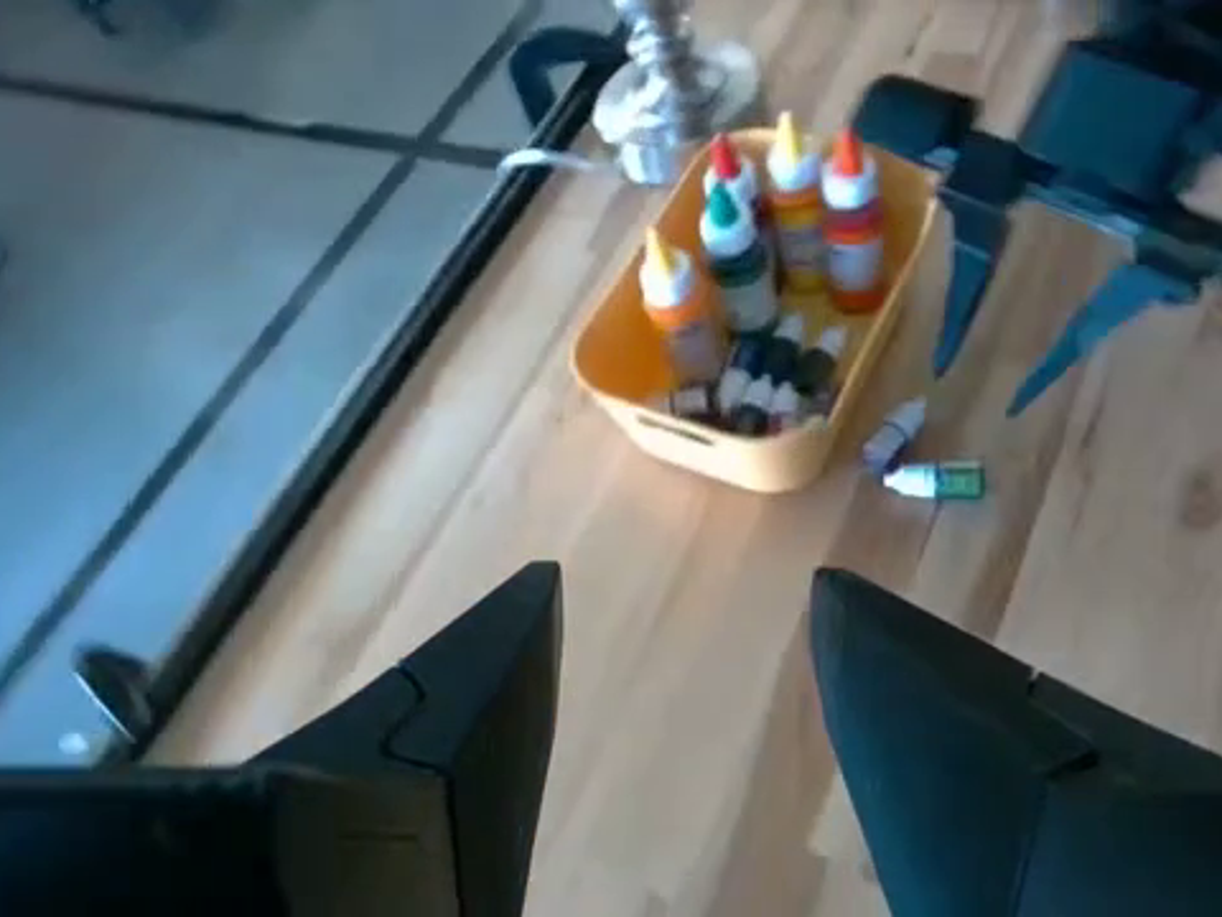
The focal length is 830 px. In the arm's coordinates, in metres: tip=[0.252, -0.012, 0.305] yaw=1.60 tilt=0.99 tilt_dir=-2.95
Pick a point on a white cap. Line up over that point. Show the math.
White cap: at (925, 477)
Spot straight below the gripper: (815, 912)
Gap right in the picture ≈ 0.083 m
Gap up in the picture ≈ 0.193 m
Picture right, in the arm's axes = (cos(yaw), sin(yaw)) = (cos(1.60), sin(1.60)) = (-0.029, 1.000)
Picture up, in the arm's axes = (-sin(yaw), cos(yaw)) = (-1.000, -0.029)
Move = gap right · picture right + gap up · picture up = 0.083 · (-0.029, 1.000) + 0.193 · (-1.000, -0.029) = (-0.195, 0.077) m
New position = tip + move = (0.252, -0.012) + (-0.195, 0.077) = (0.057, 0.065) m
Distance to move = √((-0.195)² + 0.077²) = 0.210 m
Already lined up (within 0.02 m)? 0.210 ≥ 0.02, so no
